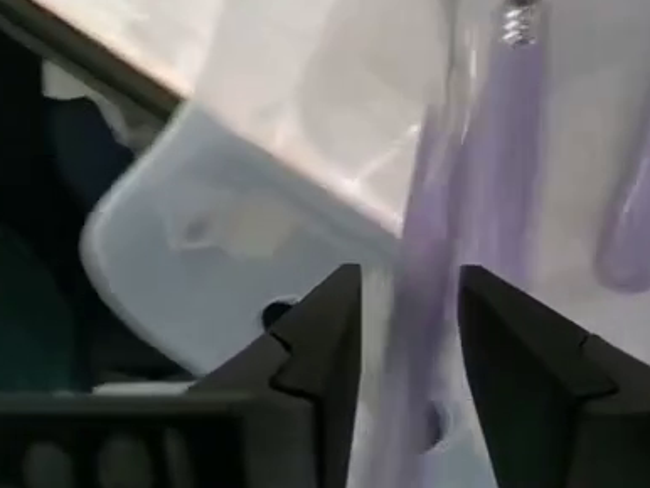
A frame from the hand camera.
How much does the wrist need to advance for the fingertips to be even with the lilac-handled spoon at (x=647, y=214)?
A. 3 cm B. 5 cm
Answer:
B
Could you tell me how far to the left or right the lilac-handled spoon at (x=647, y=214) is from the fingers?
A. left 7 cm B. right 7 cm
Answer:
B
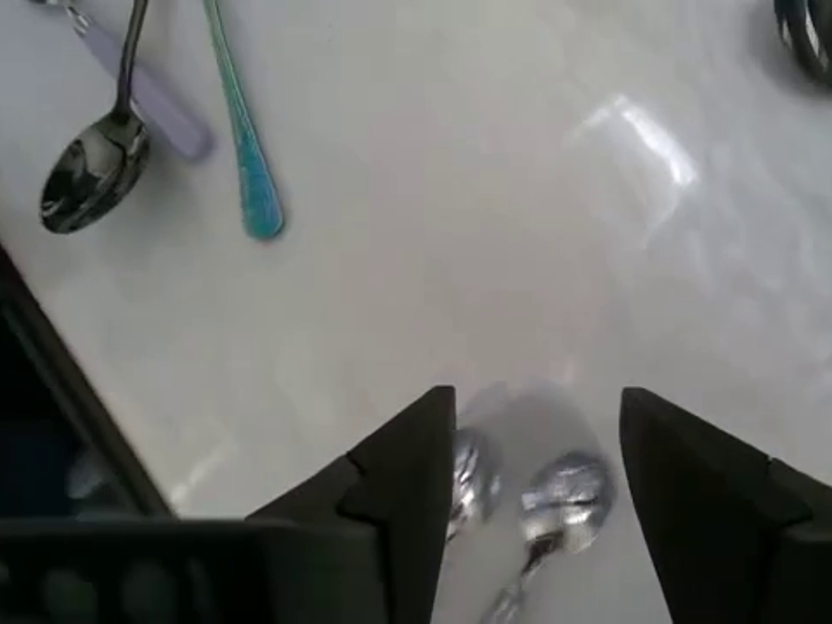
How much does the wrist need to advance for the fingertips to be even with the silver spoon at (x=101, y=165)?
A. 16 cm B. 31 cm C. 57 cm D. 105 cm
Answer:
A
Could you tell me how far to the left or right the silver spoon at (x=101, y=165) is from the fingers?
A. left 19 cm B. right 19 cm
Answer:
A
